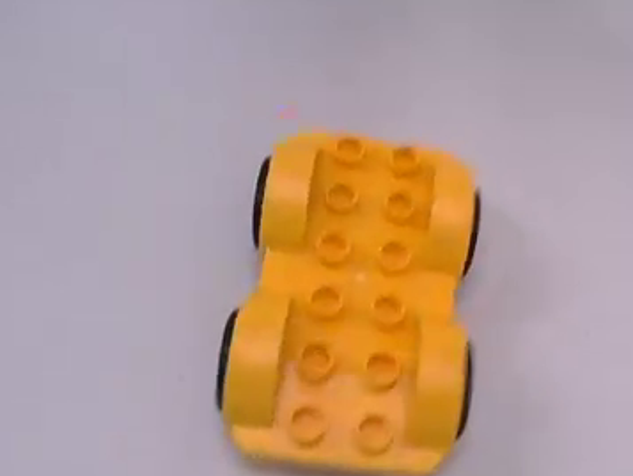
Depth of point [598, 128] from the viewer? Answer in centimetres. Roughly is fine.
about 24 centimetres

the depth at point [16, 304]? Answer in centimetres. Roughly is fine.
about 20 centimetres

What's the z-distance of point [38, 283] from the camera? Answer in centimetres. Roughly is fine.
about 21 centimetres

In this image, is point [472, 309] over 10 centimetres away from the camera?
yes

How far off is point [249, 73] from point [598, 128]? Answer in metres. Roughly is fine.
about 0.12 metres

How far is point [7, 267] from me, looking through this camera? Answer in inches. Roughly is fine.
about 8 inches

